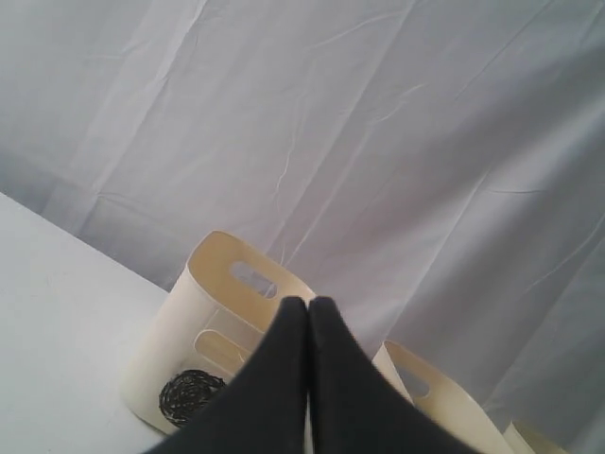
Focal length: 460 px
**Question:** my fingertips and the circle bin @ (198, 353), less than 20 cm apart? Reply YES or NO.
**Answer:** NO

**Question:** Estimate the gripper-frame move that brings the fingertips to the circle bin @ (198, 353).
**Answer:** left: 9.5 cm, down: 20.3 cm and forward: 25.1 cm

